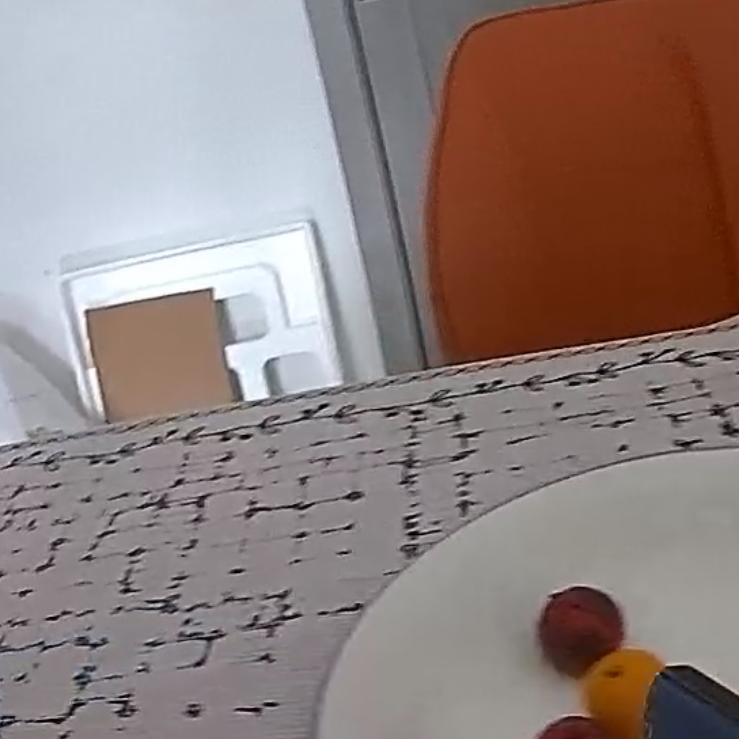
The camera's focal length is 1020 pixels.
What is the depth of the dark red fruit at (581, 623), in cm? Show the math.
Physical size ≈ 2.4 cm
Endpoints: (543, 652), (613, 600)
Size in the image = sqrt((613 - 543)^2 + (652 - 600)^2) = 87 px
Depth = focal length * physical size / size in the image = 1020 * 2.4 / 87 = 28.1 cm
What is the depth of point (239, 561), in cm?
38.2
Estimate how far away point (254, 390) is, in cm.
178.5
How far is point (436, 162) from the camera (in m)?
0.666
